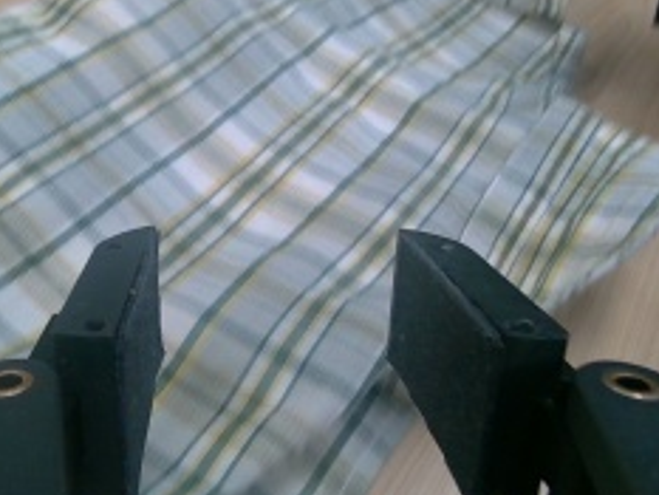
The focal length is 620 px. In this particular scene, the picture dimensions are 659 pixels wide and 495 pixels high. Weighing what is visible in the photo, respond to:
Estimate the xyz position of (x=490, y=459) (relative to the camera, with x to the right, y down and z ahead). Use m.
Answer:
(0.019, 0.026, 0.080)

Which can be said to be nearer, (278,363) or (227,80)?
(278,363)

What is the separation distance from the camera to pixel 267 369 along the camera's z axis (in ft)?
0.547

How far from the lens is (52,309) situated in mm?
150

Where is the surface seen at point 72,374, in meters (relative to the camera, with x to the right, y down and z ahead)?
(-0.031, 0.015, 0.070)

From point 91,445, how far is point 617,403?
6.0cm

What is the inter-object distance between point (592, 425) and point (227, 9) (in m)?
0.221

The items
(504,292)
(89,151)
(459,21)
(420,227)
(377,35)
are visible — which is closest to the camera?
(504,292)

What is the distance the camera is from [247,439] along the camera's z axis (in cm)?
15.4

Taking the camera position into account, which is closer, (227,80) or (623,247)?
(227,80)

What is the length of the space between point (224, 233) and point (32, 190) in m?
0.058

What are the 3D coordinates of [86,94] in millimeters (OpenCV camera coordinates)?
(-80, -51, 193)

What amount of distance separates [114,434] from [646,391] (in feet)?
0.203

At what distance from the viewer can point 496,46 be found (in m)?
0.314

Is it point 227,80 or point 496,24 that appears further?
point 496,24

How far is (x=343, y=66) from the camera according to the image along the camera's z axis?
9.87 inches

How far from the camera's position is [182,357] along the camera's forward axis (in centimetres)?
15.8

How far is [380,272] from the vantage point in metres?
0.202

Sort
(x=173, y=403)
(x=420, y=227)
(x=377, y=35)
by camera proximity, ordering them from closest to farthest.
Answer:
(x=173, y=403) → (x=420, y=227) → (x=377, y=35)

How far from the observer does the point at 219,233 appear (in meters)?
0.183

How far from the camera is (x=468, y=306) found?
0.084m

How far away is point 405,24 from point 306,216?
131 mm
